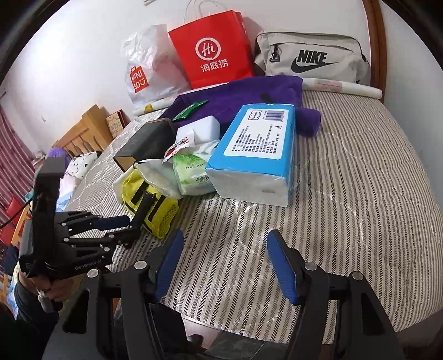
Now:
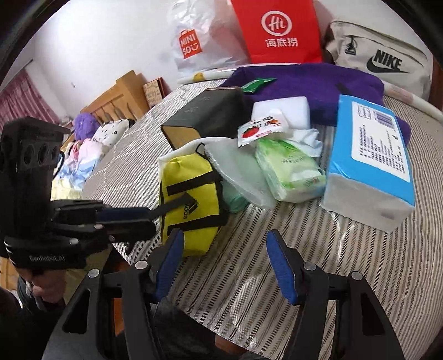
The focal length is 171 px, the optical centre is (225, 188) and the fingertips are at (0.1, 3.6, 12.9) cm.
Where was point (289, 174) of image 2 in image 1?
[189, 176]
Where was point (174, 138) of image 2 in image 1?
[124, 165]
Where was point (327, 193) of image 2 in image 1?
[214, 184]
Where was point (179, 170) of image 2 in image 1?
[131, 186]
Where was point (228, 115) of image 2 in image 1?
[161, 141]
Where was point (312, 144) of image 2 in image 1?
[211, 152]
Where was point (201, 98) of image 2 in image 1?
[140, 131]
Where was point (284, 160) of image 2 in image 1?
[187, 167]
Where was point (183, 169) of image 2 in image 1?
[133, 184]
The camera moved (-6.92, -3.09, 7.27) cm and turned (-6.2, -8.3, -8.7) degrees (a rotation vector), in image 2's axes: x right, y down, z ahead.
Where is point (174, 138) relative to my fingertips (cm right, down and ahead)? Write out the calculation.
Match in image 1: (124, 165)
Lens distortion: too large to triangulate
Estimated depth ≈ 23.4 cm
Right of the camera ≈ -7.3 cm
Down from the camera ≈ -7.2 cm
From the fingertips = (right, down, depth) − fingertips = (-7.3, -7.2, 23.4) − (0.1, 3.6, 12.9) = (-7.4, -10.8, 10.5) cm
If I closed now, would that point be between the fingertips? no
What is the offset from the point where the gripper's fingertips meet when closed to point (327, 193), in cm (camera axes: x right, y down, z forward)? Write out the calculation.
Match in image 1: (214, 184)
Lens distortion: too large to triangulate
Estimated depth ≈ 12.9 cm
Right of the camera ≈ 8.9 cm
Down from the camera ≈ 0.5 cm
From the fingertips = (right, down, depth) − fingertips = (8.9, 0.5, 12.9) − (0.1, 3.6, 12.9) = (8.8, -3.1, 0.0) cm
If I closed now, would that point be between the fingertips? no
